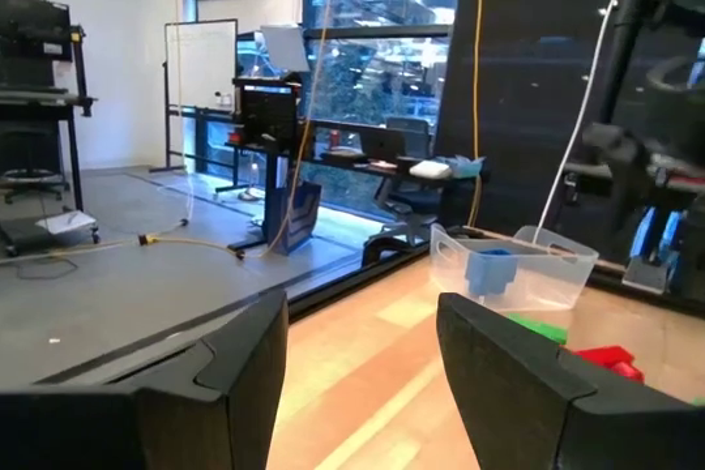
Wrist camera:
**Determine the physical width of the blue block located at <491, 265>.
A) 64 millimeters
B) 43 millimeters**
A

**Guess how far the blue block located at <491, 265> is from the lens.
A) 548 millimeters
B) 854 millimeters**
A

